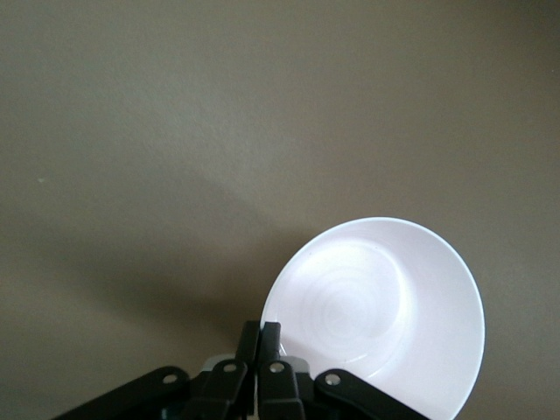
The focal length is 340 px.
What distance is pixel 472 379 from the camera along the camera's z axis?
160 mm

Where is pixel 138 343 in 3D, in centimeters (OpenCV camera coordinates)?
(-10.6, 9.5, 24.7)

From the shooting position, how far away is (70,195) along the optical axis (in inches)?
9.23

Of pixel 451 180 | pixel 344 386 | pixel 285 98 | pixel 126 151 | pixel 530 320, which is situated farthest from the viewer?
pixel 530 320

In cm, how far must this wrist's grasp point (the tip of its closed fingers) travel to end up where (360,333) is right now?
6.7

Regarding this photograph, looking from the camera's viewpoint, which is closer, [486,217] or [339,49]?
[339,49]

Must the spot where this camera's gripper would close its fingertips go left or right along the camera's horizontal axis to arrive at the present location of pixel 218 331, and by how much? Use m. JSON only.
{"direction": "left", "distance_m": 0.039}

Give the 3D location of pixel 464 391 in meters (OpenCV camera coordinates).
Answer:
(0.086, 0.084, 0.159)

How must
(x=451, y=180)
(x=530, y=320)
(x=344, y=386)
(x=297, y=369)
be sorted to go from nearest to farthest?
1. (x=344, y=386)
2. (x=297, y=369)
3. (x=451, y=180)
4. (x=530, y=320)

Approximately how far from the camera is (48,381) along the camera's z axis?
236mm

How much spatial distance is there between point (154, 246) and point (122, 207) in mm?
36

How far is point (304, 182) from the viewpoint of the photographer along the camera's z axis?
0.876ft

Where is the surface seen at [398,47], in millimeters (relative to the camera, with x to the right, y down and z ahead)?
(96, -137, 278)

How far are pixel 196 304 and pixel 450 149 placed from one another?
0.808 ft

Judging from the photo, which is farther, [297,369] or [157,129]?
[157,129]

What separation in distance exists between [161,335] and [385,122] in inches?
9.54

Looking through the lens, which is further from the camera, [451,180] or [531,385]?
[531,385]

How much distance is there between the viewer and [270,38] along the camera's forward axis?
10.13 inches

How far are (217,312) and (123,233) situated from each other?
3.56 inches

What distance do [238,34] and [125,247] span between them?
0.178 m

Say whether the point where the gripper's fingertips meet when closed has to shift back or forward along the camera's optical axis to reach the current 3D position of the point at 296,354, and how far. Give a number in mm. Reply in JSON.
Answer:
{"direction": "forward", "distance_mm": 28}

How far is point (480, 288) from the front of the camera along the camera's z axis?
0.304 metres

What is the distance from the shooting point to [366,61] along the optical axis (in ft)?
0.895

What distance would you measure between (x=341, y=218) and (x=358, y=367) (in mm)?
115

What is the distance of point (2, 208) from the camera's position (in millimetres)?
226

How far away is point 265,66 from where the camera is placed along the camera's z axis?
0.257m

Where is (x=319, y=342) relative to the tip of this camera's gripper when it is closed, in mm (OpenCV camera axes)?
(32, 12, 31)
